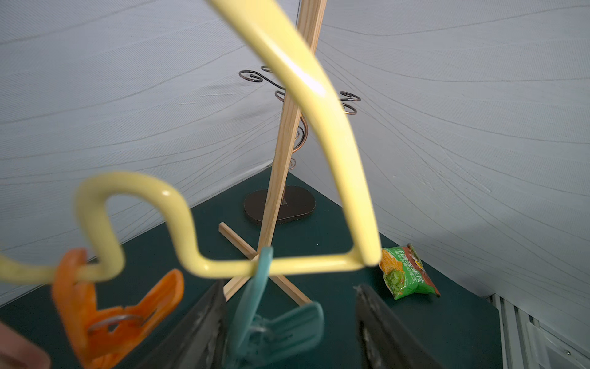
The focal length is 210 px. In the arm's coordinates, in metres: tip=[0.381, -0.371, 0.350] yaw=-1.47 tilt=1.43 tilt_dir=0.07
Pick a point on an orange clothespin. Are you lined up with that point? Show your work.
Orange clothespin: pixel (134, 318)
Going straight down, the gripper lands at: (285, 314)
Gap right in the image ≈ -0.076 m
Gap up in the image ≈ 0.000 m
Image right, in the arm's axes = (cos(yaw), sin(yaw)) = (cos(-1.47), sin(-1.47)) = (0.101, -0.995)
Image up, in the arm's axes = (-sin(yaw), cos(yaw)) = (0.995, 0.101)
Move = gap right × image right + gap up × image up = -0.076 × (0.101, -0.995) + 0.000 × (0.995, 0.101) = (-0.008, 0.076) m
New position = tip + move = (0.381, -0.371) + (-0.008, 0.076) = (0.373, -0.295) m
Length of the move = √((-0.008)² + 0.076²) = 0.076 m
Lined up (within 0.02 m)? 0.076 ≥ 0.02, so no
